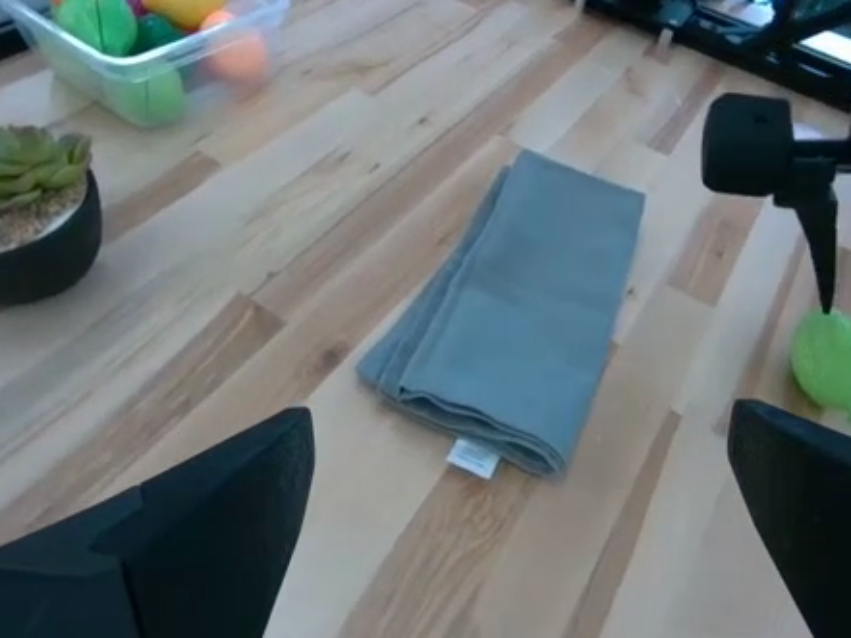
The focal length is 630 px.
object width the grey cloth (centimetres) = 12
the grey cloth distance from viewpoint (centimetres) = 36
